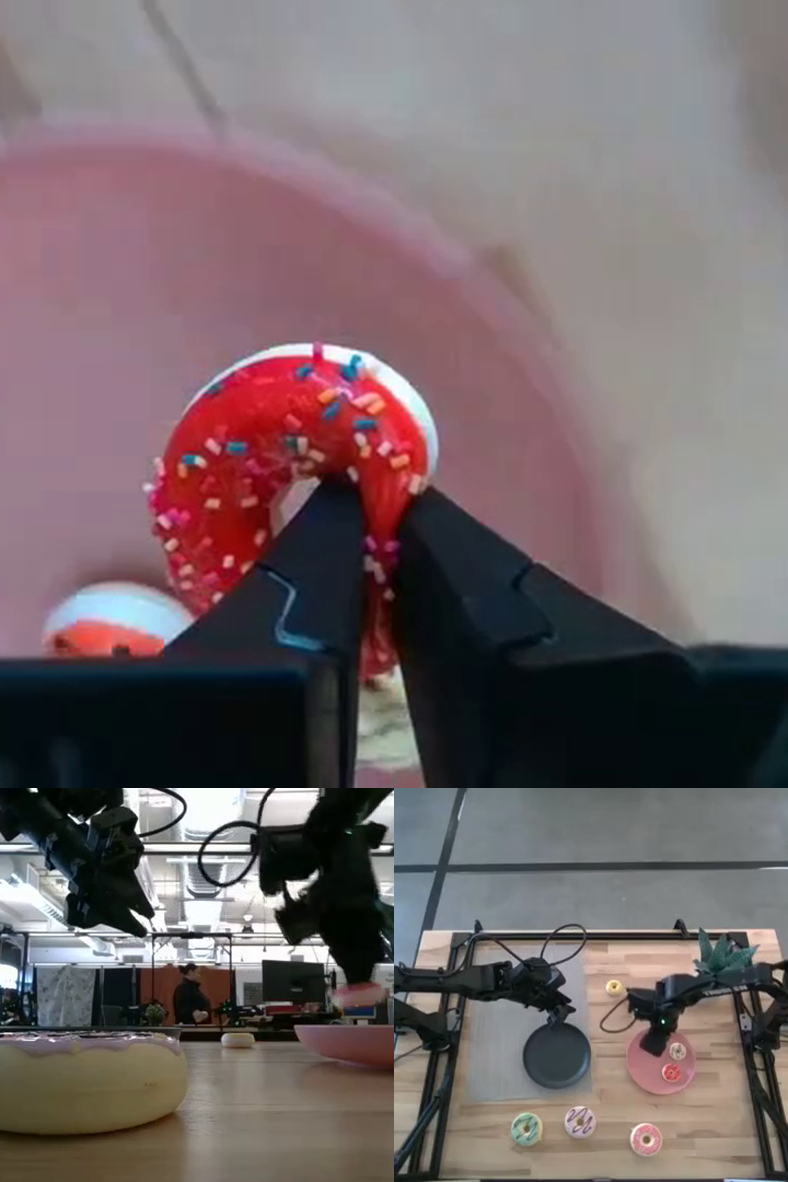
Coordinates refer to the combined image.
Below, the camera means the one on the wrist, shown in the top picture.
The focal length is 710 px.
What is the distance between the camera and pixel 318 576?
0.233 feet

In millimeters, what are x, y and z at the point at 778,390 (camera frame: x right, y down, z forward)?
(80, -1, 158)

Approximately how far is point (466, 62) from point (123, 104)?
0.233ft

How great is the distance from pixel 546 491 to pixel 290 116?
0.333 ft

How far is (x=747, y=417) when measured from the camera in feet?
0.530

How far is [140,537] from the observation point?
0.186m

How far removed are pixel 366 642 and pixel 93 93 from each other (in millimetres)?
124

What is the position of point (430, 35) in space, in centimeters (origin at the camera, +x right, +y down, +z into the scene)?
(0.7, -6.8, 13.6)

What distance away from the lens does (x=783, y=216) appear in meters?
0.145

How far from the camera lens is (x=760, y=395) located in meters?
0.159

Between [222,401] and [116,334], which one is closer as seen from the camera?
[222,401]

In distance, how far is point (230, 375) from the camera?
0.338 feet

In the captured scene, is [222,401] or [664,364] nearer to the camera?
[222,401]

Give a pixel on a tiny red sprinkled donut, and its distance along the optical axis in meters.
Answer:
(290, 464), 0.101 meters

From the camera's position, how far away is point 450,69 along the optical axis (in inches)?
5.44

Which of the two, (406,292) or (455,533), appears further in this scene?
(406,292)

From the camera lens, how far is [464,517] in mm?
90

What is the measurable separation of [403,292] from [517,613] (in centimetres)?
10.0
